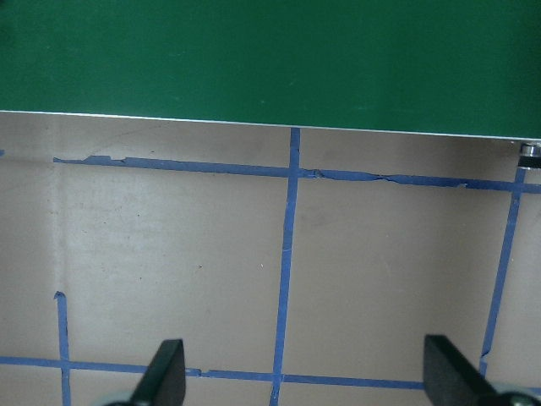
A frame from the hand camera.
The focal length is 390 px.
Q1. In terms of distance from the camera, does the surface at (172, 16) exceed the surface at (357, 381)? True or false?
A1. false

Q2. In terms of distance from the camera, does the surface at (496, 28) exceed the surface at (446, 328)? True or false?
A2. false

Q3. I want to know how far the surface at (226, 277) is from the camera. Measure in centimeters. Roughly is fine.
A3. 44 centimetres

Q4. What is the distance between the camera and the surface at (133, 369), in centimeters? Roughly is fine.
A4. 46 centimetres

